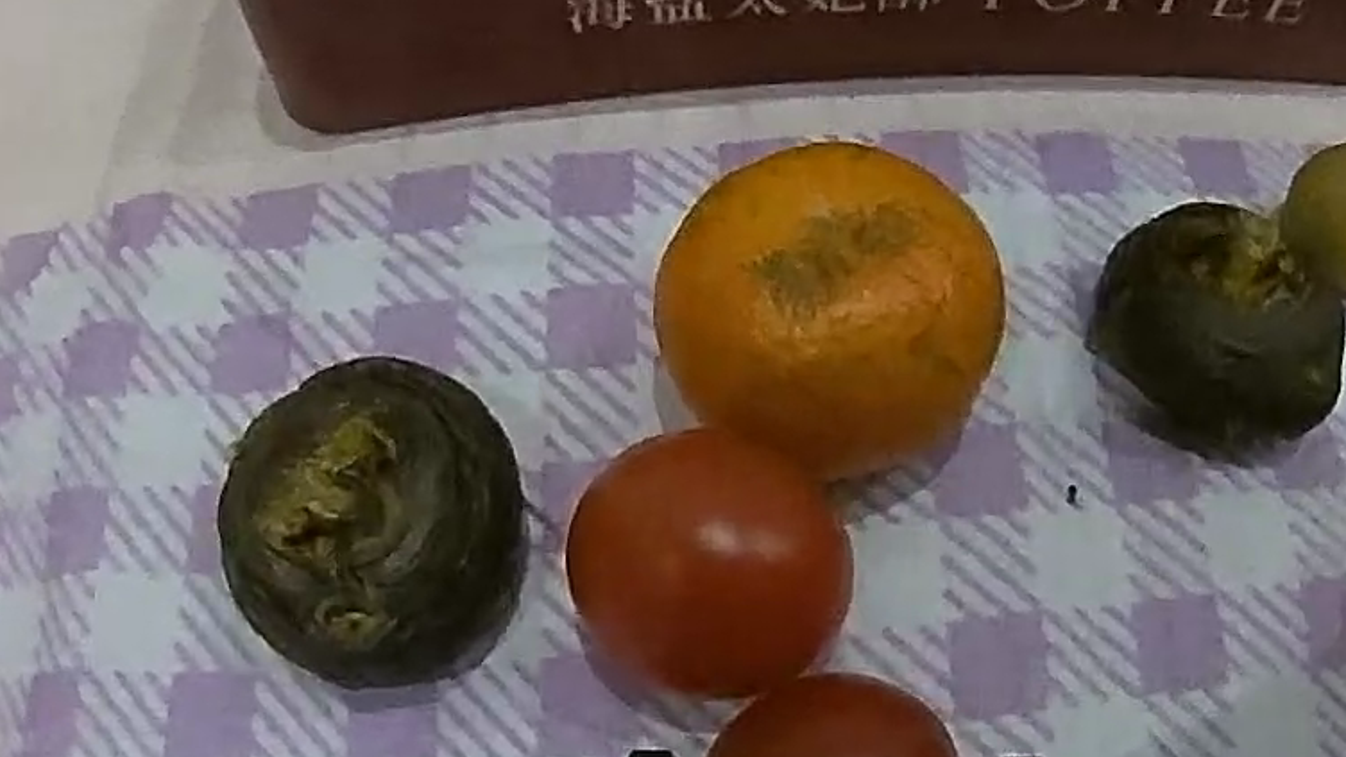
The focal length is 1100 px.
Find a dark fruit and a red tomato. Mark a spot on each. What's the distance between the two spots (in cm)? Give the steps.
Dark fruit: at (373, 510), depth ≈ 11.3 cm
Red tomato: at (711, 568), depth ≈ 11.1 cm
Gap across the image ≈ 3.8 cm
Depth gap = 11.3 - 11.1 = 0.2 cm
Distance = √(gap across the image² + depth gap²) = √(3.8² + 0.2²) = 3.8 cm
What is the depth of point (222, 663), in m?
0.13
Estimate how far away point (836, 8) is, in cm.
15.4
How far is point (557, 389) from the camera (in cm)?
14.5
